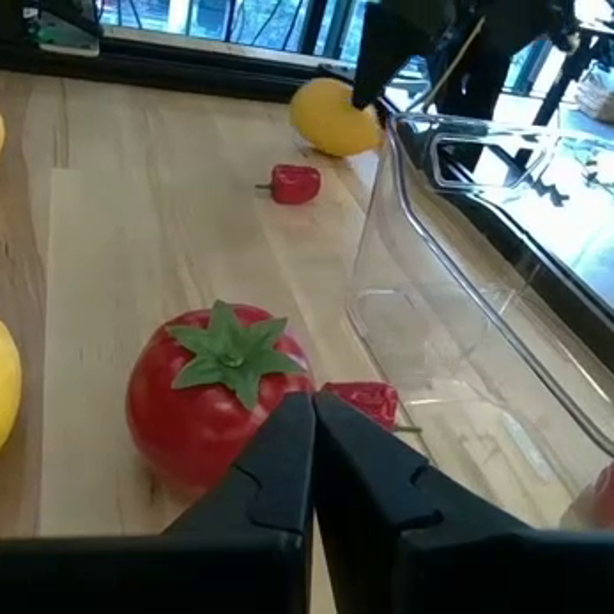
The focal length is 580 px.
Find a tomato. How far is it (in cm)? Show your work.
Pixel: (222, 367)
Edge pixels: (140, 449), (277, 318)
Span in the image = √((277 - 140)² + (449 - 318)²) = 190 px
Physical span ≈ 6.6 cm
Distance = focal length × physical span / span in the image = 580 × 6.6 / 190 = 20.1 cm
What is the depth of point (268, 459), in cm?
7.6
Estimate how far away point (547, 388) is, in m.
0.32
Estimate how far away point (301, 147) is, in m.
0.51
